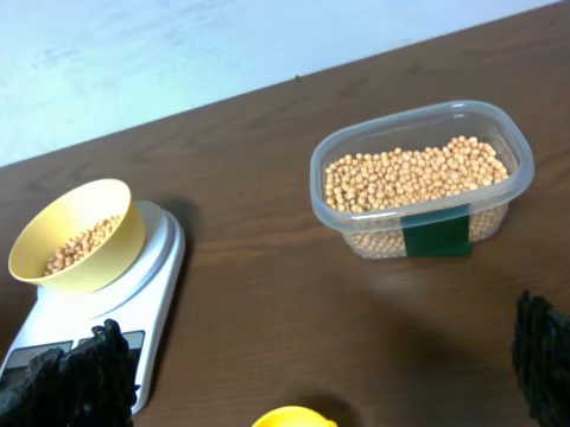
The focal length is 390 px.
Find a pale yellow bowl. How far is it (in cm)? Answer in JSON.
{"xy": [100, 199], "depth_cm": 39.1}
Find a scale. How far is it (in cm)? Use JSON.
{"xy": [131, 301], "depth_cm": 34.4}
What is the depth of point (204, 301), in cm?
35.1
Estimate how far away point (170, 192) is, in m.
0.491
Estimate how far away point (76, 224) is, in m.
0.394
